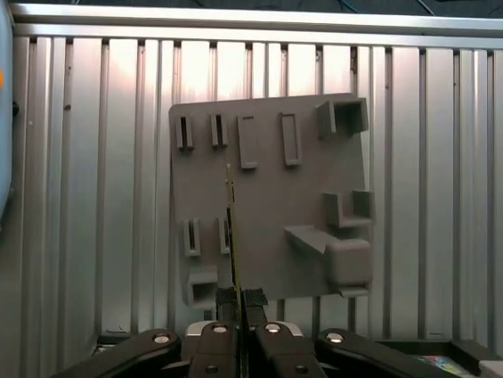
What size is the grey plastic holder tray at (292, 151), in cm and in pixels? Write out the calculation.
Actual span ≈ 21.4 cm
Edges: (265, 99), (278, 297)
Apparent span = √((278 - 265)² + (297 - 99)²) = 198 px
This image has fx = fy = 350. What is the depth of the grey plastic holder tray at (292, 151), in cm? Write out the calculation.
Distance from the camera = focal length × actual span / apparent span = 350 × 21.4 / 198 = 37.8 cm
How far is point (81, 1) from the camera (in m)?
1.231
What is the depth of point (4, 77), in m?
0.344
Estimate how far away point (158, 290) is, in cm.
38.2
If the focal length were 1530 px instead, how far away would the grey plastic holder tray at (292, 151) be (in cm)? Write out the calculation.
Distance from the camera = focal length × actual span / apparent span = 1530 × 21.4 / 198 = 165.4 cm
